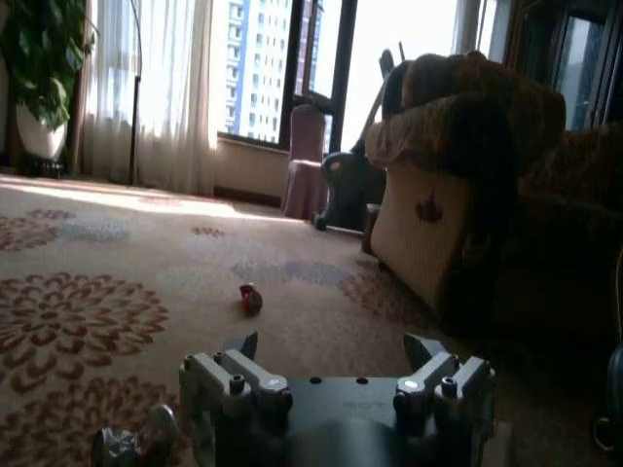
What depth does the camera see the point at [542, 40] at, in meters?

Looks like 3.274 m.

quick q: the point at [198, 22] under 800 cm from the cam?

Yes.

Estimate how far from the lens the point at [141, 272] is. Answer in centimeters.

I'd estimate 117.7 cm.

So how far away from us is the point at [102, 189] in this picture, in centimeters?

Depth: 253.4 cm.

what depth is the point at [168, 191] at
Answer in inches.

Depth: 124.7 in.

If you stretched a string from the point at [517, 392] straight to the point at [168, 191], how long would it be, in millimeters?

Just about 3133 mm.

